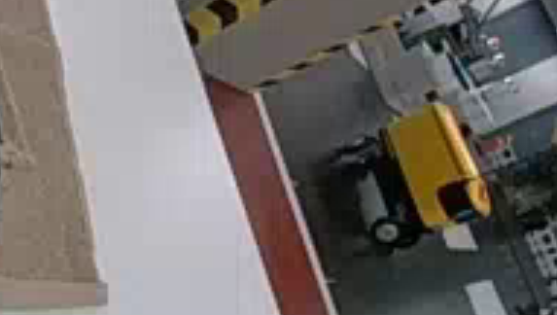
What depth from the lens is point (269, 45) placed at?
2784 millimetres

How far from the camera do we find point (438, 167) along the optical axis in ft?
13.20

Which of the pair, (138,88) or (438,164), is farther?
(438,164)

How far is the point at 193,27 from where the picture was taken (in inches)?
98.01

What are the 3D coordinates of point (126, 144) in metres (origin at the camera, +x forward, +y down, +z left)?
(0.530, -0.011, 0.130)

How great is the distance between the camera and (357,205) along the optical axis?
14.057ft

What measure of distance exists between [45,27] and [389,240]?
3837 millimetres

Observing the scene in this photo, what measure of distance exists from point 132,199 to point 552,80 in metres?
13.22

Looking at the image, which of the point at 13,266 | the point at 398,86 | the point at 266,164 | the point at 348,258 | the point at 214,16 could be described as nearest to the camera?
the point at 13,266

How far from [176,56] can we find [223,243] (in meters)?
0.21

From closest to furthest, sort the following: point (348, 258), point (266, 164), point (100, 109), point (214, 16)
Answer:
point (100, 109)
point (214, 16)
point (266, 164)
point (348, 258)

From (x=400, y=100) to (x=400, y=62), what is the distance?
16.36 inches

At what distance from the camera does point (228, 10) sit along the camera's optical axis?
7.993ft

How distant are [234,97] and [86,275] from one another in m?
2.69

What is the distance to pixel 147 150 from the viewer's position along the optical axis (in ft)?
1.82

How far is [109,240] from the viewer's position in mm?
454

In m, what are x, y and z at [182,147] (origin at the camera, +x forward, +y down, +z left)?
(0.614, -0.010, 0.096)

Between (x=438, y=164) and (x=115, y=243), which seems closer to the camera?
(x=115, y=243)

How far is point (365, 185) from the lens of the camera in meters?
4.67

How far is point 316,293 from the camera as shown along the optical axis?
2983mm

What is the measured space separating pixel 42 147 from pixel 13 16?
4.12 inches

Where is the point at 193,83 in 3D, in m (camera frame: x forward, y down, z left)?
(0.695, -0.083, 0.095)

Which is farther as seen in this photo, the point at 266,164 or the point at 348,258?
the point at 348,258
